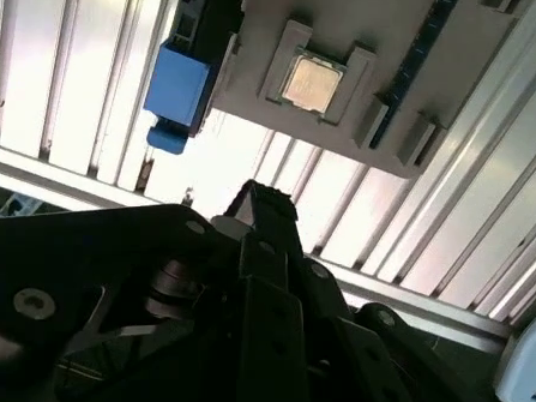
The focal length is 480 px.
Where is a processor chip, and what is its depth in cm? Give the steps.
Pixel: (314, 77)
Edges: (301, 108), (321, 59)
Apparent size = sqrt((321 - 301)**2 + (108 - 59)**2) = 53 px
True size ~ 3.4 cm
Distance = focal length * true size / apparent size = 480 * 3.4 / 53 = 30.8 cm
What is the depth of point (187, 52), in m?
0.186
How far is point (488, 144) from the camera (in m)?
0.360
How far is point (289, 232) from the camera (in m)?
0.142
